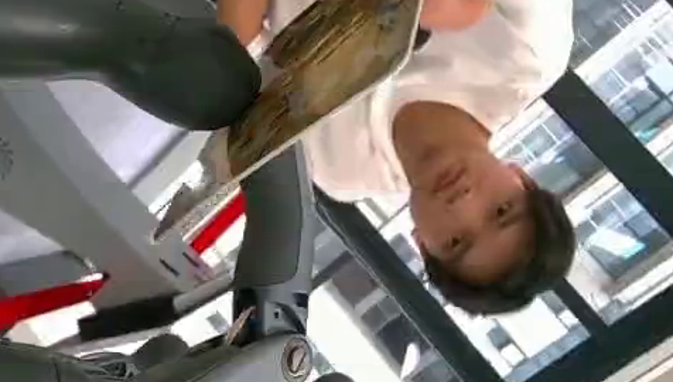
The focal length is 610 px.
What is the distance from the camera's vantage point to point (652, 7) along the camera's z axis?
3.119 meters

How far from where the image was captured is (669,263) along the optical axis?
3.131m

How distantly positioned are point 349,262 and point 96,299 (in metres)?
2.564

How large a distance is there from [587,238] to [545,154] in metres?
0.464

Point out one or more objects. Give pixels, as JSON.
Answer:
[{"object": "card", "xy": [331, 45]}]

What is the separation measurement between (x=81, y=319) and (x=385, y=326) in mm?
2632

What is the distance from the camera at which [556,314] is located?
3.324m

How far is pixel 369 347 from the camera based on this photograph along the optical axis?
11.974ft

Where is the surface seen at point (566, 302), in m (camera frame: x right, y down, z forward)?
(1.161, 0.575, 3.285)

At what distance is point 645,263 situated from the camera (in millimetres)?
3160

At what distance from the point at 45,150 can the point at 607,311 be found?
287.5cm

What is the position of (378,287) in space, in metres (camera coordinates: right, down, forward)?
(0.233, 0.572, 3.632)

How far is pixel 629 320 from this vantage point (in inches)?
123.40

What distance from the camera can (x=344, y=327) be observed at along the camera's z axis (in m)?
3.686

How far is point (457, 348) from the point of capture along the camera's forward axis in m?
3.386
